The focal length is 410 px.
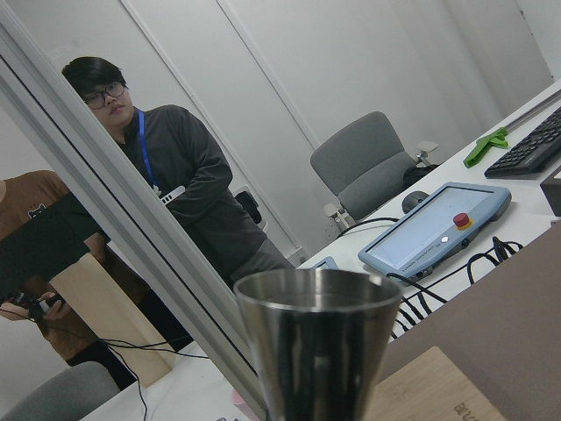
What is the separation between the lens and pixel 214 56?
224.8cm

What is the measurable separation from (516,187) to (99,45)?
210.8cm

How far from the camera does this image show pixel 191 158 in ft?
4.591

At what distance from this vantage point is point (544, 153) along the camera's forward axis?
2.799ft

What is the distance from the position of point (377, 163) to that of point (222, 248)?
3.282 ft

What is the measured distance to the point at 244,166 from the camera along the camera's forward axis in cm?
235.9

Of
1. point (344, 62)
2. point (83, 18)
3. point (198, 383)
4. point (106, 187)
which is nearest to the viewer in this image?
point (106, 187)

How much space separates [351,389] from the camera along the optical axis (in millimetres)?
186

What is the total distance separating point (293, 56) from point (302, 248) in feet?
3.680

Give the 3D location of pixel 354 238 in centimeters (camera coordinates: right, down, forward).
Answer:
(20.6, 7.1, 114.8)

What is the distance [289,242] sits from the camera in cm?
247.5

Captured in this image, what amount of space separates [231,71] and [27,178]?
122.1cm

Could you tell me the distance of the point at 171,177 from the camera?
1.390 metres

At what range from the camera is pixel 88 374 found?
4.027ft

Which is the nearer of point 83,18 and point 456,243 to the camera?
point 456,243

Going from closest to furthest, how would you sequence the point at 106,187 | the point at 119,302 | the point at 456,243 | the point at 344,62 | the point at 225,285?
the point at 106,187 → the point at 225,285 → the point at 456,243 → the point at 119,302 → the point at 344,62

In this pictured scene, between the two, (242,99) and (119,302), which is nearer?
(119,302)

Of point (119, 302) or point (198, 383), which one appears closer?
point (198, 383)

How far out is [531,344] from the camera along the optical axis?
15.75 inches

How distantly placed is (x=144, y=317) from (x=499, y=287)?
96.7 centimetres

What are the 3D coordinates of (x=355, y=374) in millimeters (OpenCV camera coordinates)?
(34, 75, 188)

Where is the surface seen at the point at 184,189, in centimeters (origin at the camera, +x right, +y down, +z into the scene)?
(-32.0, -7.9, 135.1)

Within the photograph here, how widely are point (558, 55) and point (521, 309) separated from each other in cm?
171.3
